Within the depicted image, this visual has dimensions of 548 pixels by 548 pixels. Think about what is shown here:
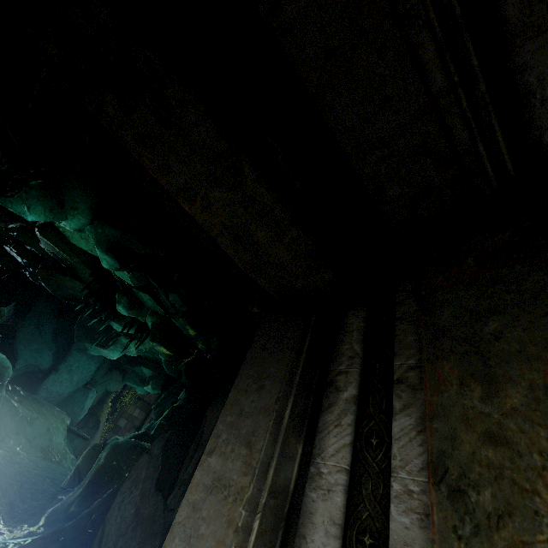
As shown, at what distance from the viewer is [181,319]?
13125mm

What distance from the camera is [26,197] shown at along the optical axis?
8305 millimetres

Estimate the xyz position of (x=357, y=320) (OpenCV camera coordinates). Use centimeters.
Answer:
(54, 30, 179)

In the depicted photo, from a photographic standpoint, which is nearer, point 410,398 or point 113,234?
point 410,398

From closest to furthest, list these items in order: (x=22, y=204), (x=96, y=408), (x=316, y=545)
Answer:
(x=316, y=545) < (x=22, y=204) < (x=96, y=408)

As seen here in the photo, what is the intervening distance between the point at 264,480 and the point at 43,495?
1432 cm

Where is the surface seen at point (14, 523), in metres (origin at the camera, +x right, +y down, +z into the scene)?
(-7.76, 7.45, 8.18)

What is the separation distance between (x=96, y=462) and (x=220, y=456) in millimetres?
13669

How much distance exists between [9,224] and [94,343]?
29.2 feet

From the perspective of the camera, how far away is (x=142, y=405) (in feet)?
107

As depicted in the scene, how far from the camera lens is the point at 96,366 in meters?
23.4

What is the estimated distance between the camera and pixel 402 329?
4.98 ft

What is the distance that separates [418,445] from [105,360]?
97.3 ft

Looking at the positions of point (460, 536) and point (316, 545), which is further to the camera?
point (316, 545)

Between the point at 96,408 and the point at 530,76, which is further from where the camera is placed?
the point at 96,408

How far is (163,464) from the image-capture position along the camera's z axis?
15.3 ft

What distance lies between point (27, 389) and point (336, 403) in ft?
86.8

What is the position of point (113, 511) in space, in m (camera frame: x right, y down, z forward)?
(-2.70, 4.00, 4.61)

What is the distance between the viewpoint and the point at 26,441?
15562mm

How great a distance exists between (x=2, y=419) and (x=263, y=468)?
21.1 meters

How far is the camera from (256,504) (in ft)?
4.17

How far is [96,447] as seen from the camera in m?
12.7

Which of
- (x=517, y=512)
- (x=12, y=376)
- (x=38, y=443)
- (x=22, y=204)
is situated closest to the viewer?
(x=517, y=512)
